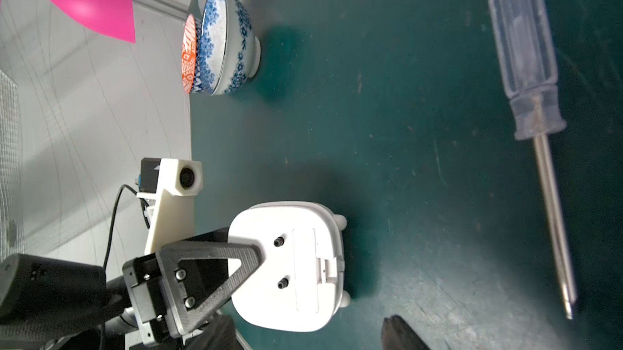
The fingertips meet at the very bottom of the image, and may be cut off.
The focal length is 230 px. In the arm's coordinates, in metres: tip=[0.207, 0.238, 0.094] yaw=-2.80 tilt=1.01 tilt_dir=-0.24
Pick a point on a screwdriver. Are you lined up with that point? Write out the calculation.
Screwdriver: pixel (520, 21)
Spot straight below the gripper: (418, 288)
Error right in the picture ~ 0.049 m
Error up in the picture ~ 0.132 m
Picture right, in the arm's axes = (cos(yaw), sin(yaw)) = (cos(-2.80), sin(-2.80)) = (-0.942, -0.335)
Picture up, in the arm's axes = (-sin(yaw), cos(yaw)) = (0.335, -0.942)
Move = error right * picture right + error up * picture up = 0.049 * (-0.942, -0.335) + 0.132 * (0.335, -0.942) = (-0.002, -0.141) m
Target = tip + move = (0.207, 0.238) + (-0.002, -0.141) = (0.205, 0.097) m
Distance to move = sqrt((-0.002)**2 + (-0.141)**2) = 0.141 m
Lined up (within 0.02 m)? 0.141 >= 0.02, so no
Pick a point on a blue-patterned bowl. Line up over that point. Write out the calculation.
Blue-patterned bowl: pixel (241, 46)
Spot straight below the gripper: (418, 288)
Error right in the picture ~ -0.185 m
Error up in the picture ~ 0.225 m
Picture right, in the arm's axes = (cos(yaw), sin(yaw)) = (cos(-2.80), sin(-2.80)) = (-0.942, -0.335)
Picture up, in the arm's axes = (-sin(yaw), cos(yaw)) = (0.335, -0.942)
Move = error right * picture right + error up * picture up = -0.185 * (-0.942, -0.335) + 0.225 * (0.335, -0.942) = (0.250, -0.150) m
Target = tip + move = (0.207, 0.238) + (0.250, -0.150) = (0.457, 0.088) m
Distance to move = sqrt(0.250**2 + (-0.150)**2) = 0.292 m
Lined up before moving (within 0.02 m)? 0.292 >= 0.02, so no
